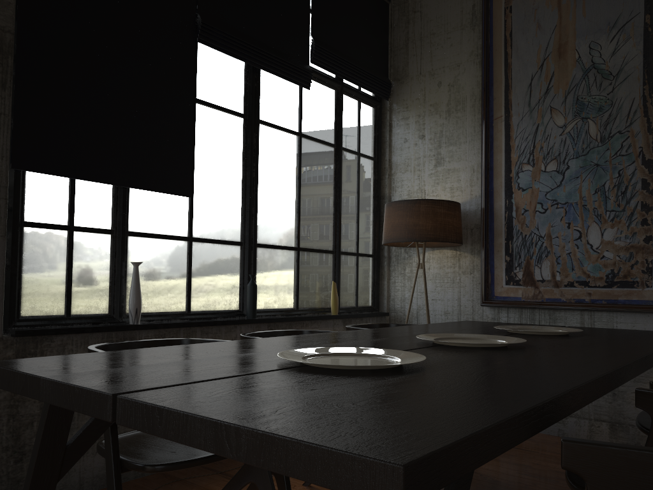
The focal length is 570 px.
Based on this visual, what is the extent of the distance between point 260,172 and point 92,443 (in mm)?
3041

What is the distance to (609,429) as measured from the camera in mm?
4658

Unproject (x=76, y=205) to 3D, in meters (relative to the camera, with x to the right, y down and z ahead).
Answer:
(-1.54, -0.36, 3.48)

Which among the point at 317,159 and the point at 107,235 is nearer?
the point at 107,235

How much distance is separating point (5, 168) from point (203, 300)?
1633 mm

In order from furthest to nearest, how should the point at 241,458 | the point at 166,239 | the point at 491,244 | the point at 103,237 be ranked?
the point at 491,244, the point at 166,239, the point at 103,237, the point at 241,458

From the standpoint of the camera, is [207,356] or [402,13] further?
[402,13]

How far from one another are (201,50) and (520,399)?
147 inches

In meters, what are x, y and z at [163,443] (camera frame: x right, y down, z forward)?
(-0.69, 0.77, 2.41)

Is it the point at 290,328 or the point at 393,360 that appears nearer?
the point at 393,360

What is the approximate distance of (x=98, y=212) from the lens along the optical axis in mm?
3594

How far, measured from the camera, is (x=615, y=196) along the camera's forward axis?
4.65 m

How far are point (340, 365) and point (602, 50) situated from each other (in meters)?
4.31

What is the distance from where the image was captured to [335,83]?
18.0 feet

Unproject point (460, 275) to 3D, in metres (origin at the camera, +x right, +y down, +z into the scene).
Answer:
(1.32, 0.12, 5.54)

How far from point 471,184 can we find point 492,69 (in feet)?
3.60

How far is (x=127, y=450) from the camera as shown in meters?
2.31

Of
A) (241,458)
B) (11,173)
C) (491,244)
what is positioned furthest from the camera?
(491,244)

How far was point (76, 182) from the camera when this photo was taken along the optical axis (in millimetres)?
3485

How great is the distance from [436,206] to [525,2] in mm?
2073

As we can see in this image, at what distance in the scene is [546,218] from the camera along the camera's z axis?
499 cm

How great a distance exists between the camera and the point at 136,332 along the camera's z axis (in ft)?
12.1

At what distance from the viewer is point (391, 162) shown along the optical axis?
6.11m
